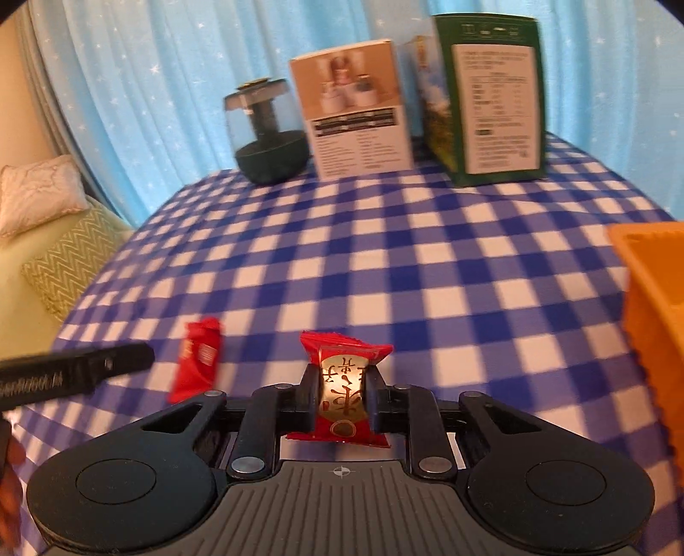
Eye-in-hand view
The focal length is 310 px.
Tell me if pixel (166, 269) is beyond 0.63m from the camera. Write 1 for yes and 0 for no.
0

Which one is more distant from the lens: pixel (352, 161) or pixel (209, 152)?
It's pixel (209, 152).

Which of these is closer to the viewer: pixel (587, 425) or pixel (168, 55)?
Pixel (587, 425), by the look of it.

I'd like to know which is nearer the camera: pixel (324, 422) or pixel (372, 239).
The nearer one is pixel (324, 422).

